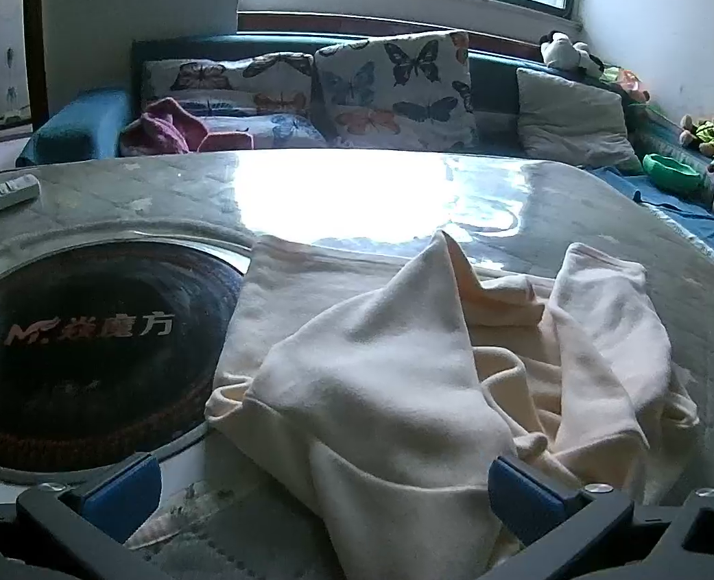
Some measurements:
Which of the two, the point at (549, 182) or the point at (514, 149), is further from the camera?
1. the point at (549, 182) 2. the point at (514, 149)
2
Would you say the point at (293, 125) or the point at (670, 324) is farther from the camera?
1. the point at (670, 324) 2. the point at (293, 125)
2
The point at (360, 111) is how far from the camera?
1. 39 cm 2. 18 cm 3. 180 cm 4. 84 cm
3
